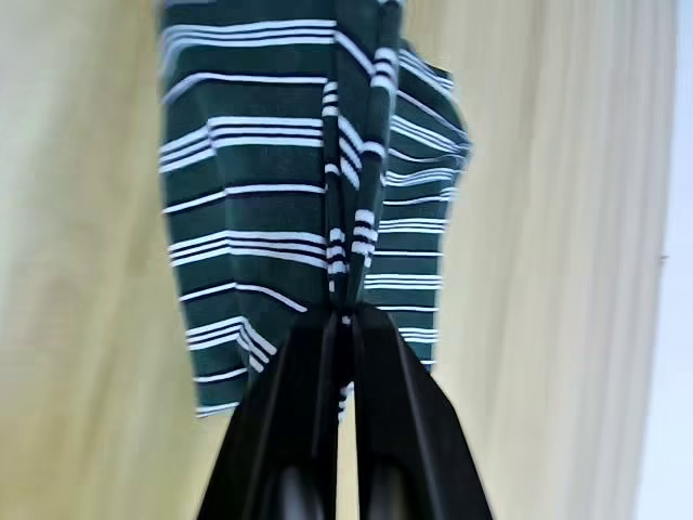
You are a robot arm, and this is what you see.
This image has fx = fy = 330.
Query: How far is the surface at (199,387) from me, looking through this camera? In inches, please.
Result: 6.2 inches
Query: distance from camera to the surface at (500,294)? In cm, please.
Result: 32.2 centimeters
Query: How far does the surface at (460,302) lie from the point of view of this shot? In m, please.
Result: 0.282 meters
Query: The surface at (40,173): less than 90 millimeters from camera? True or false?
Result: False
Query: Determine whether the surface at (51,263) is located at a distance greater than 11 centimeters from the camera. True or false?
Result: True
